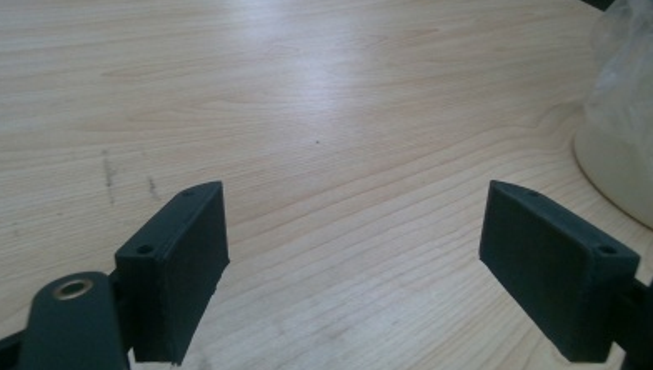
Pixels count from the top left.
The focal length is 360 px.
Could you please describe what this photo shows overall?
The photo looks down over a light wood-grain surface with a few dark scuff marks, seen between two dark gripper jaws. At the right edge, part of a rounded off-white container with clear plastic around it is visible. The rest of the surface is mostly empty.
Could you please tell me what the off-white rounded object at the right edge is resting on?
The wood-grain surface.
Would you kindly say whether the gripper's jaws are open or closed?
They are open.
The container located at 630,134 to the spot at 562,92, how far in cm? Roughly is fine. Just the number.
13
